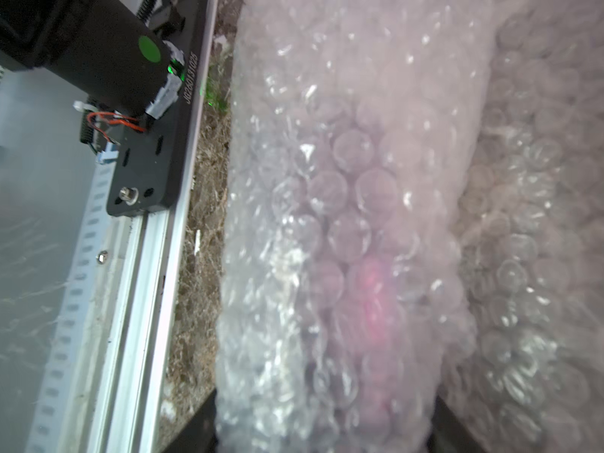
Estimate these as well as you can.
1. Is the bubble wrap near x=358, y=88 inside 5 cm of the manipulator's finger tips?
No.
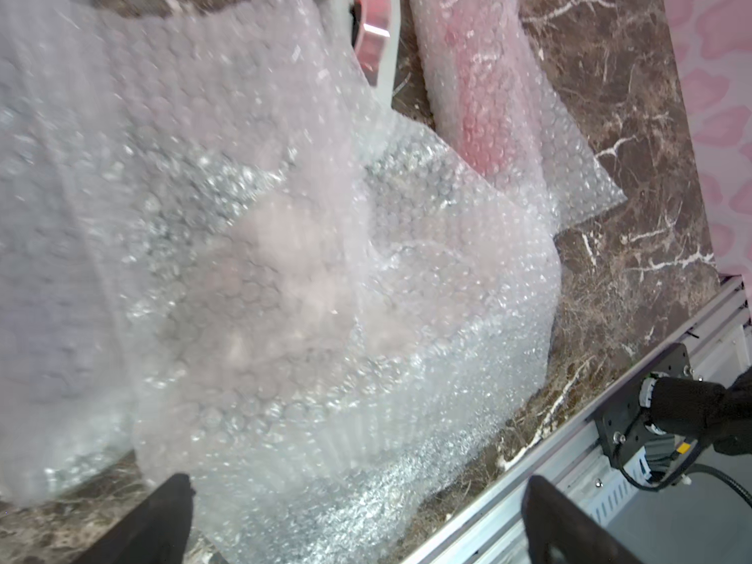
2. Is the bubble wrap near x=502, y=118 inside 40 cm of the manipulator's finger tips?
Yes.
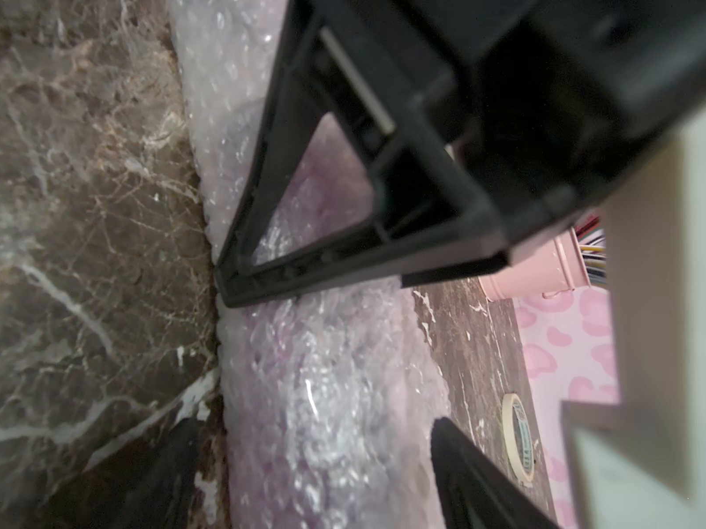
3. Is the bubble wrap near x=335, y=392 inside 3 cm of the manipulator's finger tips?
Yes.
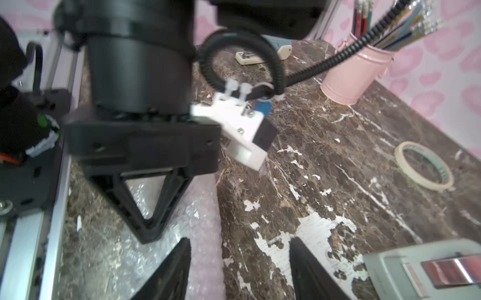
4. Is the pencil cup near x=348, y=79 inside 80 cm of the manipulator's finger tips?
Yes.
